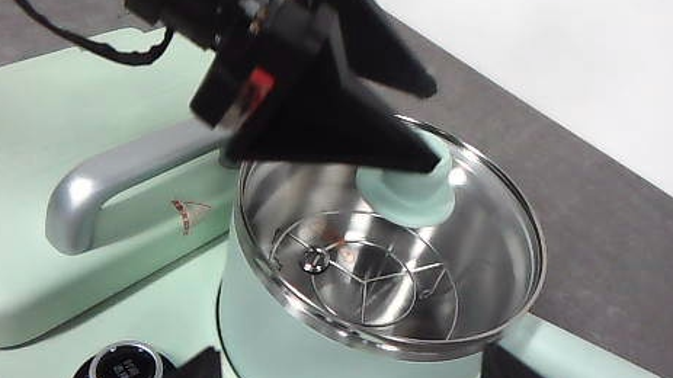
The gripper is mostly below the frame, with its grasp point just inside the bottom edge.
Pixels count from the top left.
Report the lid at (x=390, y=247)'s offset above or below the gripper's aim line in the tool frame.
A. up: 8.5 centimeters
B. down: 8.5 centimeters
B
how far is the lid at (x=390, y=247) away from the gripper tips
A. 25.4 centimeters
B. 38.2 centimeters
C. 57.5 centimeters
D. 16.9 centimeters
A
